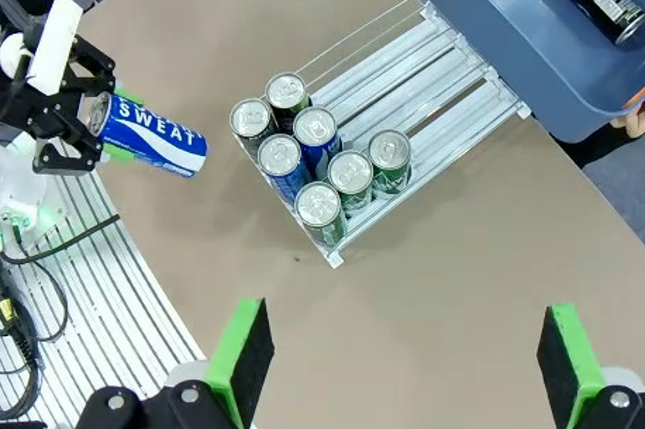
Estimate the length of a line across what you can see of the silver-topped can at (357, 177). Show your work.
Real size ≈ 4.5 cm
Opposite edges: (337, 188), (372, 171)
Apparent size = sqrt((372 - 337)^2 + (188 - 171)^2) = 39 px
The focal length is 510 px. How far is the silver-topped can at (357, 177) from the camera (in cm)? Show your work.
Depth = focal length * real size / apparent size = 510 * 4.5 / 39 = 58.8 cm
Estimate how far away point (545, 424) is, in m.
0.621
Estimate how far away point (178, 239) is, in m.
0.686
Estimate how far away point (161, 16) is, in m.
0.804
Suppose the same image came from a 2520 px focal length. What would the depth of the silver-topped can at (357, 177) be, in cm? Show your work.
Depth = focal length * real size / apparent size = 2520 * 4.5 / 39 = 290.8 cm
